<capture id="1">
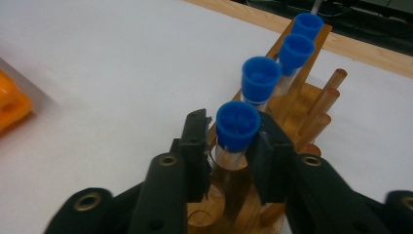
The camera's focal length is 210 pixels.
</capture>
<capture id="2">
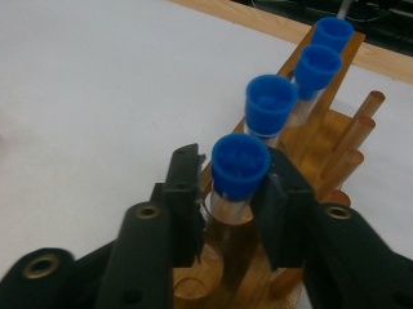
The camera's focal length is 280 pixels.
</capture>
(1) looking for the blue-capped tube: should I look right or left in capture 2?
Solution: right
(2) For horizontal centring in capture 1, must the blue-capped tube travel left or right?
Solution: left
